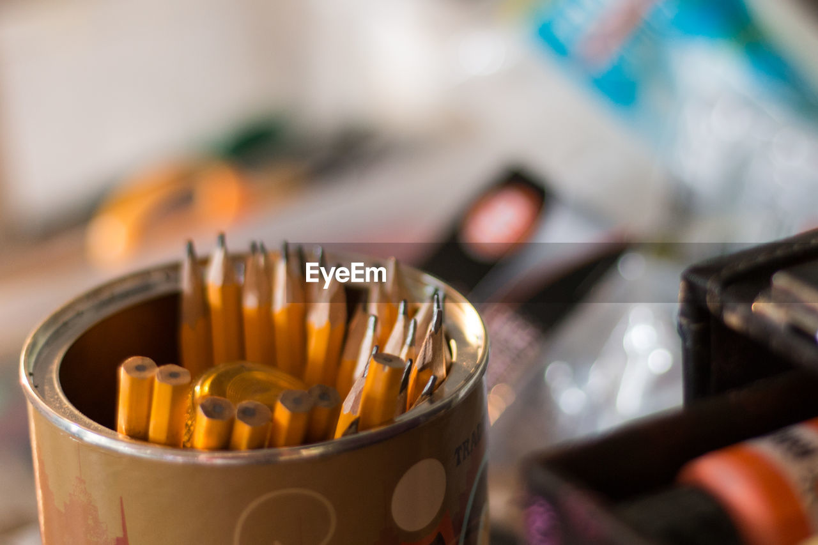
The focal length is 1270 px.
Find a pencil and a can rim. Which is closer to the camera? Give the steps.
Pencil: at (289, 317), depth ≈ 30.0 cm
Can rim: at (147, 450), depth ≈ 24.7 cm
Comparison: 24.7 < 30.0
Closer to the camera: can rim
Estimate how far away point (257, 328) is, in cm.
30.3
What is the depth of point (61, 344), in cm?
28.6
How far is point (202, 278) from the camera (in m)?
0.309
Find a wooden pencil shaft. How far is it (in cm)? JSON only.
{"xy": [135, 396], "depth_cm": 26.0}
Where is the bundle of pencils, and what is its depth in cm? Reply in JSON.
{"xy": [291, 344], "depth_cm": 30.6}
